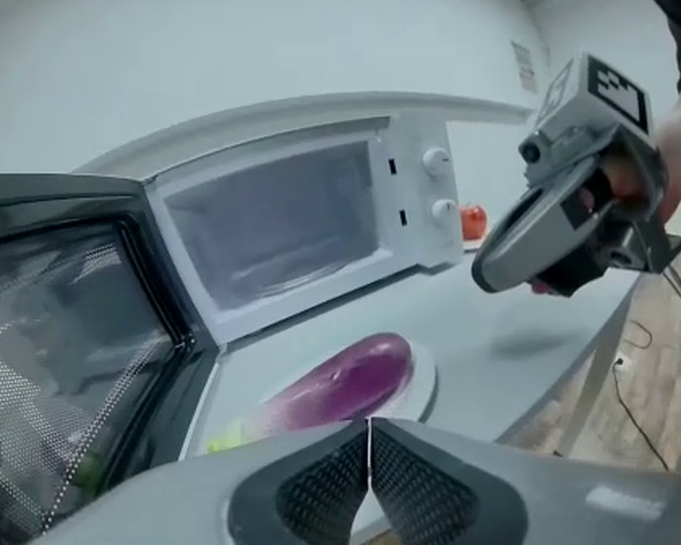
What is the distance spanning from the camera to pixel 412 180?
1.140ft

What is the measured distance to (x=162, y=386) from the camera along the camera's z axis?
196mm

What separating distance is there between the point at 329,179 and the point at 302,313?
237 mm

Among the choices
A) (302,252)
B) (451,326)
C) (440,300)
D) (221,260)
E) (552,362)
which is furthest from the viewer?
(302,252)

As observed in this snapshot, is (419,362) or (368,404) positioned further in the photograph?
(419,362)

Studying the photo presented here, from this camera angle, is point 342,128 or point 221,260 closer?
point 342,128

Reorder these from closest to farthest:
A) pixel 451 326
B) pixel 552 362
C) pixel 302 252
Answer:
pixel 552 362 < pixel 451 326 < pixel 302 252

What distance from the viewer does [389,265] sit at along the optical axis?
0.39 meters

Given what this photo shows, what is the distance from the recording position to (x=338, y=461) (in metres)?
0.08

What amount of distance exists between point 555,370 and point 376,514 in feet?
0.56

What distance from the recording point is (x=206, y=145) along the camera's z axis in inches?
45.78

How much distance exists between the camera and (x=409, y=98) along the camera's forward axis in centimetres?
148.1

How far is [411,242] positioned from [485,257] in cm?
25.3

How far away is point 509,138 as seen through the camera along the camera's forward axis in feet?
6.49

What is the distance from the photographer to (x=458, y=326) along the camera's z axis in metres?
0.24

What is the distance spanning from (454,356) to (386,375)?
0.08m

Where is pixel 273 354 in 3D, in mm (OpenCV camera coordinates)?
(-90, 105, 308)

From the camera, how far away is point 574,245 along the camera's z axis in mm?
109

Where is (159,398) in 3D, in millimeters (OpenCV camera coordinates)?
(-168, 108, 183)

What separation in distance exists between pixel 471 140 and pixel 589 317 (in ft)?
7.12

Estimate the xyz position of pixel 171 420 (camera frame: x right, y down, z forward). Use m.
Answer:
(-0.155, 0.126, 0.176)

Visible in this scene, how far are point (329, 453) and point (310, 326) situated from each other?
277 mm

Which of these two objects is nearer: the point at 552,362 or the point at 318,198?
the point at 552,362
